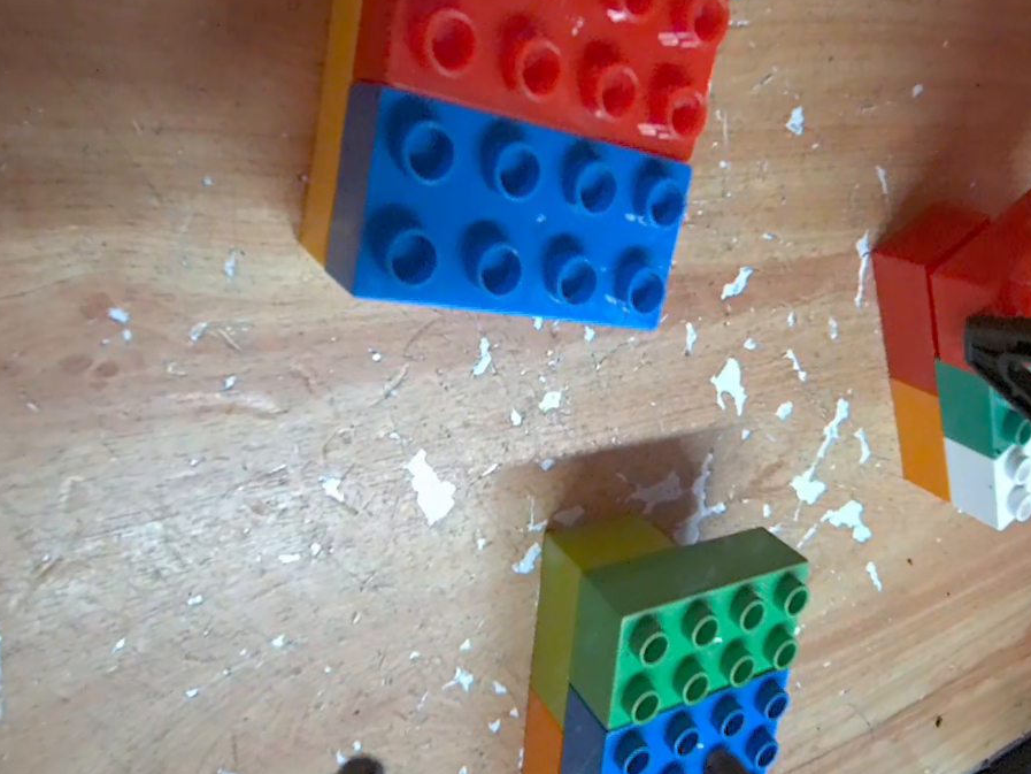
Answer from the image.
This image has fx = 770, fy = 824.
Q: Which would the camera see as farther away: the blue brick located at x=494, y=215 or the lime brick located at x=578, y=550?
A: lime brick
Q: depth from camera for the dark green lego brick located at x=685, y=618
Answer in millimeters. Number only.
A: 194
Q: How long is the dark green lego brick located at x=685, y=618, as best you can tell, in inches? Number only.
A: 2.6
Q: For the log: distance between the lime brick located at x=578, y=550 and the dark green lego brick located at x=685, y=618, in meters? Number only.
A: 0.033
